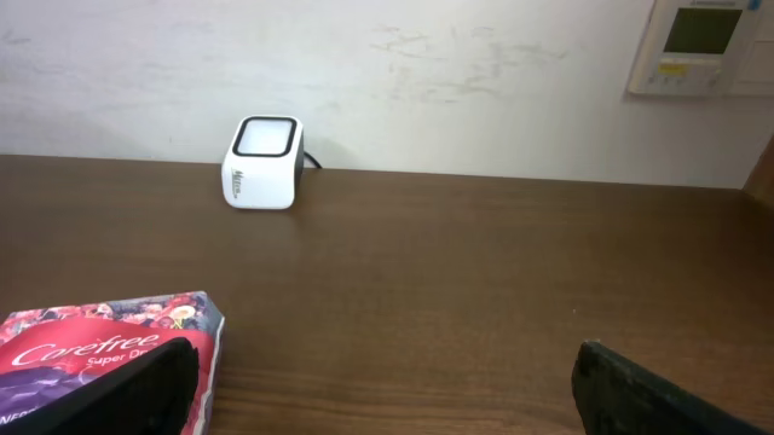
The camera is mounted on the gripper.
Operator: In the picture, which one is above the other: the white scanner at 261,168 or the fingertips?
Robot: the white scanner at 261,168
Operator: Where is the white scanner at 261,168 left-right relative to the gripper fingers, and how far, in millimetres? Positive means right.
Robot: -152
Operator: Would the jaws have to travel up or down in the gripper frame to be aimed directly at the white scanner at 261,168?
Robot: down
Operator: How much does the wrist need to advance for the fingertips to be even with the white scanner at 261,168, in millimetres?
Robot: 389
